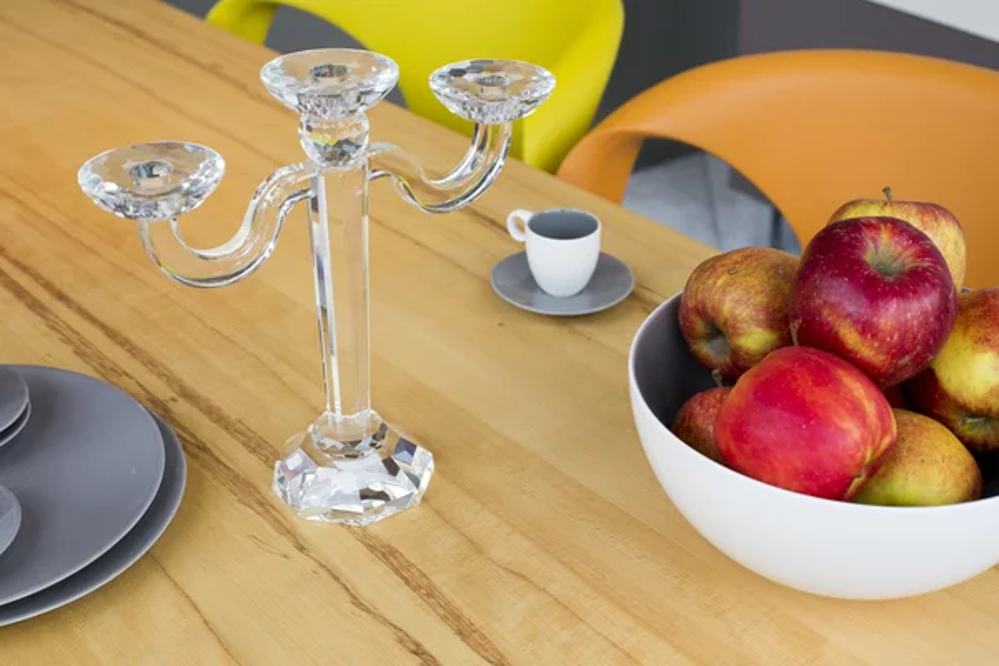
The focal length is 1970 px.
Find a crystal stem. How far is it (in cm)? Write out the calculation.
Position in the image: (342, 307)
Endpoints: (338, 170), (345, 447)
Apparent size = √((345 − 338)² + (447 − 170)²) = 277 px
Physical size ≈ 17.1 cm
Distance from the camera = focal length × physical size ÷ apparent size = 1970 × 17.1 ÷ 277 = 121.6 cm
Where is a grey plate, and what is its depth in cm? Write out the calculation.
Position in the image: (580, 303)
Endpoints: (493, 287), (631, 288)
Apparent size = √((631 − 493)² + (288 − 287)²) = 138 px
Physical size ≈ 10.3 cm
Distance from the camera = focal length × physical size ÷ apparent size = 1970 × 10.3 ÷ 138 = 147.0 cm
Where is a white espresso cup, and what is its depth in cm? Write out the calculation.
Position in the image: (558, 247)
Endpoints: (526, 210), (586, 283)
Apparent size = √((586 − 526)² + (283 − 210)²) = 94 px
Physical size ≈ 6.9 cm
Distance from the camera = focal length × physical size ÷ apparent size = 1970 × 6.9 ÷ 94 = 144.6 cm
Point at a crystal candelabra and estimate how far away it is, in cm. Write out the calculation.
Position in the image: (338, 237)
Endpoints: (312, 516), (335, 50)
Apparent size = √((335 − 312)² + (516 − 50)²) = 467 px
Physical size ≈ 28.2 cm
Distance from the camera = focal length × physical size ÷ apparent size = 1970 × 28.2 ÷ 467 = 119.0 cm
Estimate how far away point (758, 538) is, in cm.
110.4
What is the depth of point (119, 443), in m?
1.26
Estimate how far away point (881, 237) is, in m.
1.13
